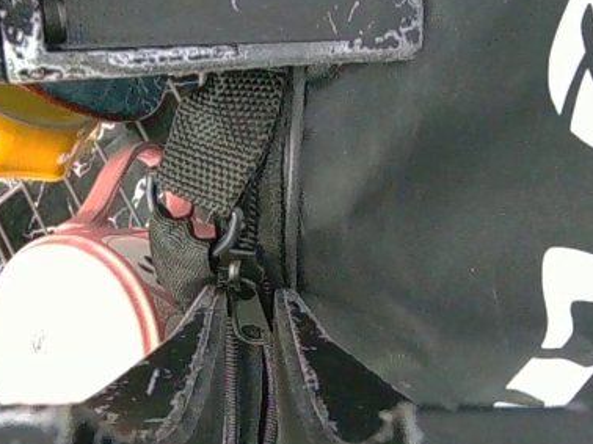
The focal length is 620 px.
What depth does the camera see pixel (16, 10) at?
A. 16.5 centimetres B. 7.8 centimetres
B

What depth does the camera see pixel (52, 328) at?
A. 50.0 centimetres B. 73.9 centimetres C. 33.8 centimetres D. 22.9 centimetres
D

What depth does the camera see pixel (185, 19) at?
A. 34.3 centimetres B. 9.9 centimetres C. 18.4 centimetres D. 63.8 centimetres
B

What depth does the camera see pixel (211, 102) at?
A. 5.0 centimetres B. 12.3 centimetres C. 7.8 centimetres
B

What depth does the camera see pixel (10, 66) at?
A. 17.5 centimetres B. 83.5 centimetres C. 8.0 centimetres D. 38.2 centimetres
C

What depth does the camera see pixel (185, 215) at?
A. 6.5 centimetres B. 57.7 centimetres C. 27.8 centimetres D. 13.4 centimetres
D

